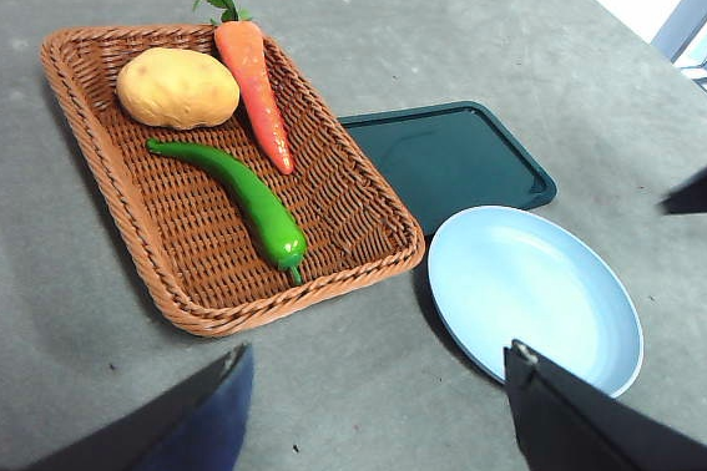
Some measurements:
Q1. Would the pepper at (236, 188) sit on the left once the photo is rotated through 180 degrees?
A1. No.

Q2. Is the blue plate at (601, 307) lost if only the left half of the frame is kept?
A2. Yes.

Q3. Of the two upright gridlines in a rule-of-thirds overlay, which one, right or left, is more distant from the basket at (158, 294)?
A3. Right.

